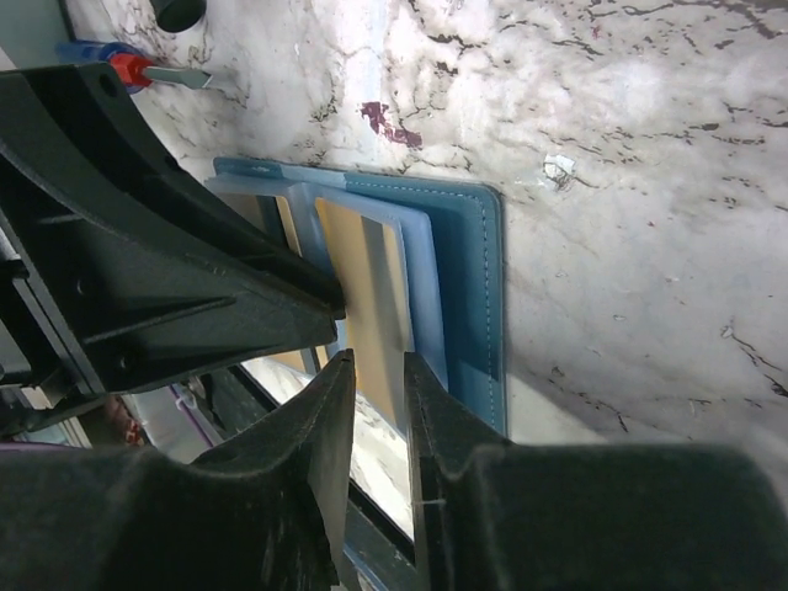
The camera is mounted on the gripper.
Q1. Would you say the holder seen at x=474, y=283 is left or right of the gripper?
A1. right

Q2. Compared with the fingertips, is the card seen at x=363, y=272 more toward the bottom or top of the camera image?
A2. top

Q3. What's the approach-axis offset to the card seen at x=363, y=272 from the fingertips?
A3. 30 mm

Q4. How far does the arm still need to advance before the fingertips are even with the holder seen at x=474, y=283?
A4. 12 mm

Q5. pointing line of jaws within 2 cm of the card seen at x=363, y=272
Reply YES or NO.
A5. YES

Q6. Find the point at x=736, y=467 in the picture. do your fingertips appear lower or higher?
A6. higher

